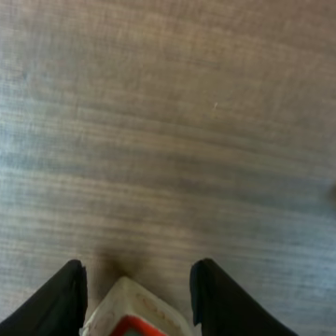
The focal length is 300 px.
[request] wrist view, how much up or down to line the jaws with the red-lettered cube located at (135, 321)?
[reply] Offset is 1 centimetre down.
